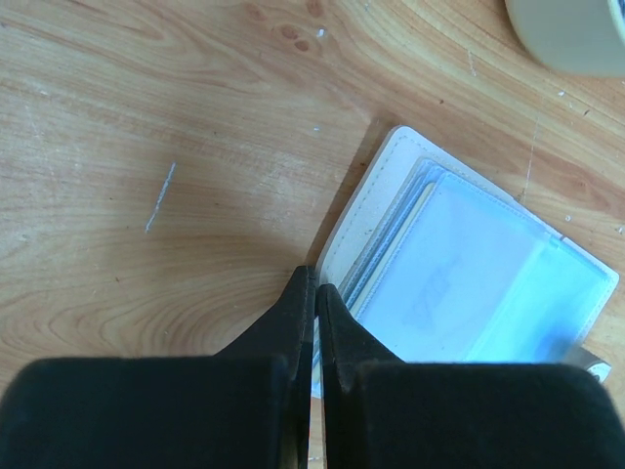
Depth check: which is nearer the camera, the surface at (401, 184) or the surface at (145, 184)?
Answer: The surface at (145, 184)
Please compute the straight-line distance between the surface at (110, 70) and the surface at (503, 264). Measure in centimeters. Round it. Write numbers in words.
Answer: Sixteen centimetres
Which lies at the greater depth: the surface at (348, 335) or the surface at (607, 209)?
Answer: The surface at (607, 209)
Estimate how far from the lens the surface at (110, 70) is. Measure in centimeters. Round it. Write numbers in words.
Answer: Eleven centimetres
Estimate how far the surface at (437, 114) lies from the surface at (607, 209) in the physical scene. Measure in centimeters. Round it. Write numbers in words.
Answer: Eleven centimetres
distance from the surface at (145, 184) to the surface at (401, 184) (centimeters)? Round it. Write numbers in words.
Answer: Eight centimetres
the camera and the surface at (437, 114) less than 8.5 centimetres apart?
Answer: Nope
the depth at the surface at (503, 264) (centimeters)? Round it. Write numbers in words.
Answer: Seventeen centimetres
